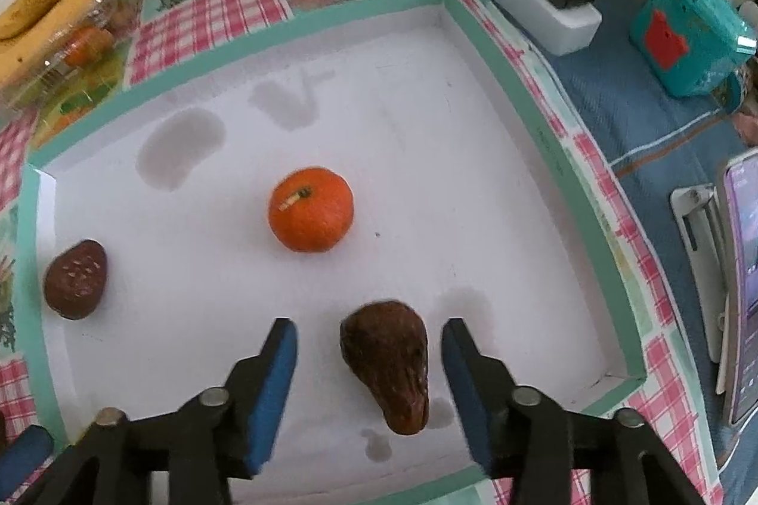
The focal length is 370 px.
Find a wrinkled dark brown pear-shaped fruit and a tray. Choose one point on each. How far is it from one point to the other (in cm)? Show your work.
Wrinkled dark brown pear-shaped fruit: at (383, 339), depth ≈ 12.7 cm
Tray: at (465, 226), depth ≈ 16.5 cm
Difference in the image plane ≈ 5.7 cm
Depth difference = 16.5 - 12.7 = 3.8 cm
Straight-line distance = √(difference in the image plane² + depth difference²) = √(5.7² + 3.8²) = 6.9 cm
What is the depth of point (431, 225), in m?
0.166
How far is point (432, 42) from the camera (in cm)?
19.5
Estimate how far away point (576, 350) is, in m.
0.147
